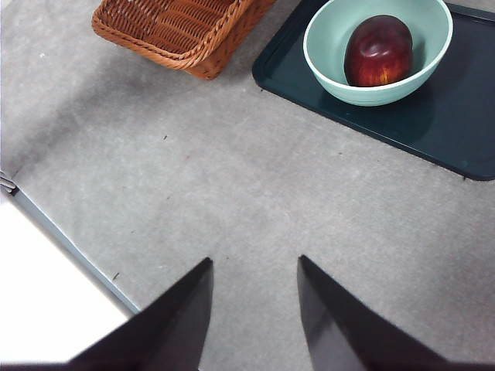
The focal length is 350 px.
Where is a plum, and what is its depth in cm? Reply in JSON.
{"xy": [379, 52], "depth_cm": 29.1}
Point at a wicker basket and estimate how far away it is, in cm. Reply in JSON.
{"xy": [186, 31], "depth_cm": 44.7}
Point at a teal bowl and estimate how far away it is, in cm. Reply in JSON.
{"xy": [329, 42], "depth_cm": 34.5}
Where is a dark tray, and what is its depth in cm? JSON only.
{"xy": [436, 127], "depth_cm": 30.7}
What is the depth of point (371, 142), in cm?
32.4
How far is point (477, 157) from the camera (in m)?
0.29
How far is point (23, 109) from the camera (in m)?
0.50
